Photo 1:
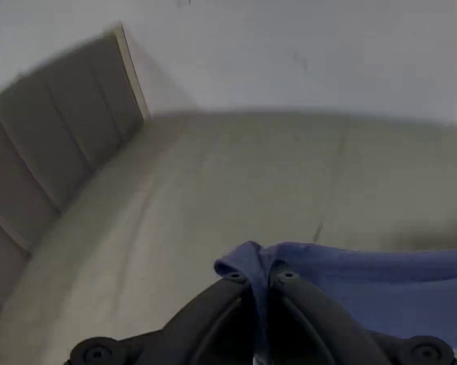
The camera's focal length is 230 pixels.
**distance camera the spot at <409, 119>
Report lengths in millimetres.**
507

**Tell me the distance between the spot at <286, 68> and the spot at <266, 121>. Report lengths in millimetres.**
190

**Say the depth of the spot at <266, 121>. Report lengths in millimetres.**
593

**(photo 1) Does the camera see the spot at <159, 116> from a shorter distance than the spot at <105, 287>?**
no

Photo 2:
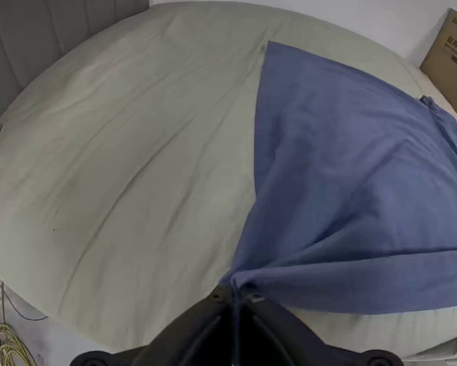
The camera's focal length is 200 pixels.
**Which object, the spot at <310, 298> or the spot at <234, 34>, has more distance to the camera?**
spot at <234, 34>

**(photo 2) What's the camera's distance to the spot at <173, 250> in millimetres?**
143

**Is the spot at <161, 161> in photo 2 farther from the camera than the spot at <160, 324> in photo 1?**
no

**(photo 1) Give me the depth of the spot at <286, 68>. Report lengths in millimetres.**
609

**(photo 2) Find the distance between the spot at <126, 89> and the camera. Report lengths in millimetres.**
247

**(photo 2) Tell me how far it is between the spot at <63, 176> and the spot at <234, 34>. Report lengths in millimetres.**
429

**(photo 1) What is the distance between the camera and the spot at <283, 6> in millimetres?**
479

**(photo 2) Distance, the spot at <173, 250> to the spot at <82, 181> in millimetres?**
118

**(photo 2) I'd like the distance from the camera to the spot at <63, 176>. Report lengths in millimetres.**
170

